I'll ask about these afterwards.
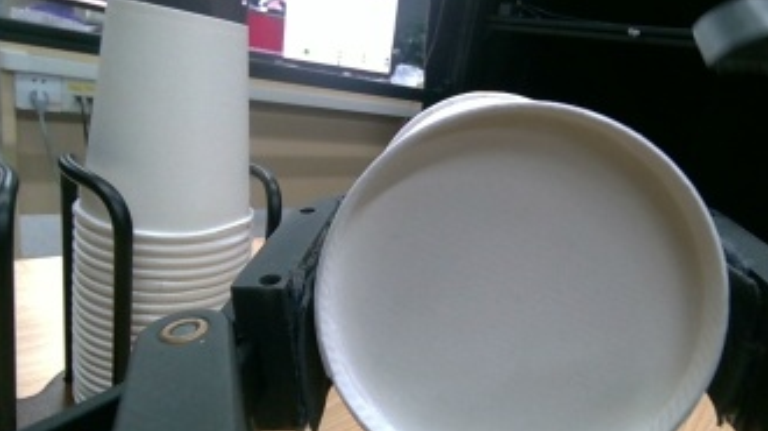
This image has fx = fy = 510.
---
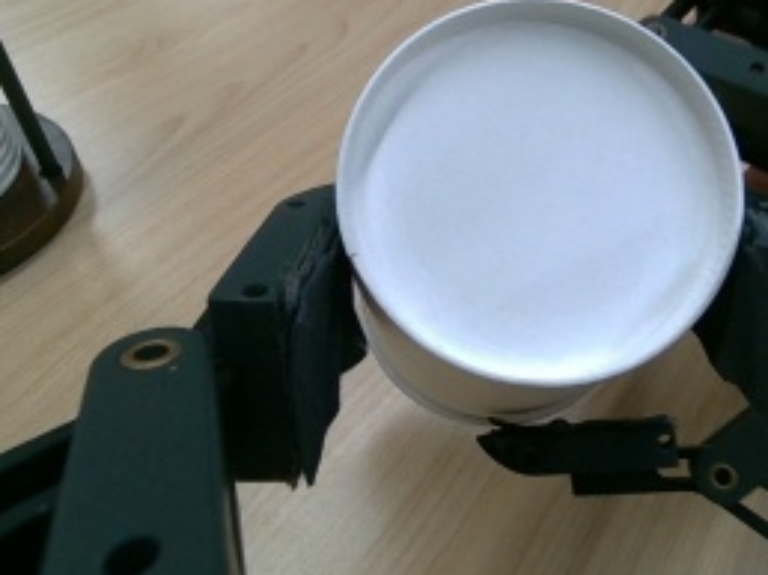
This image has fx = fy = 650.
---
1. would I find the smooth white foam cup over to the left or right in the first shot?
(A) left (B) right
(A) left
